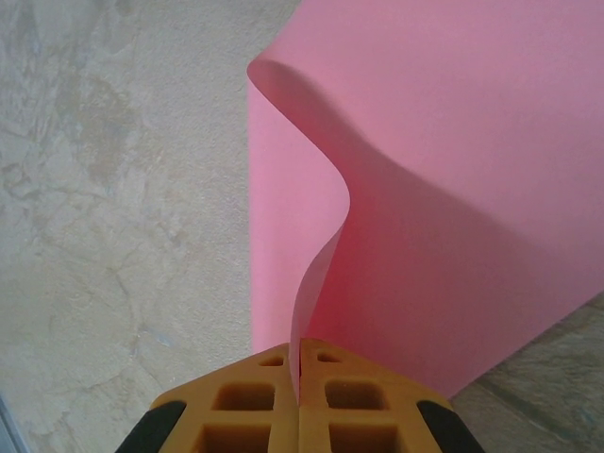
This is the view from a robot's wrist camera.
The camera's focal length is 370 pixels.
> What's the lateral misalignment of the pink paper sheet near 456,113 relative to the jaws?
For the pink paper sheet near 456,113: 34 mm to the right.
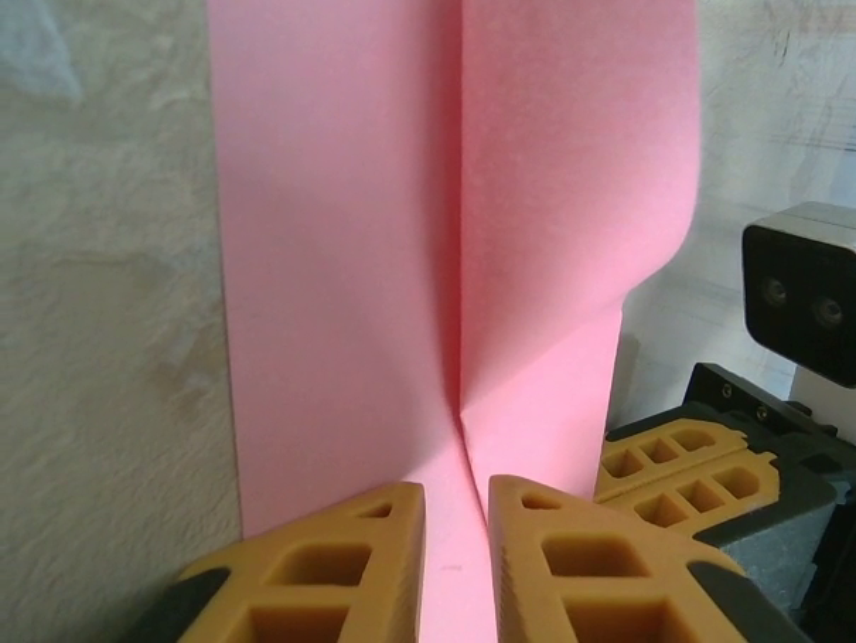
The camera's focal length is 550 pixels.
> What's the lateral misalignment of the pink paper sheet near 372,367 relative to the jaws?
For the pink paper sheet near 372,367: 12 mm to the left.
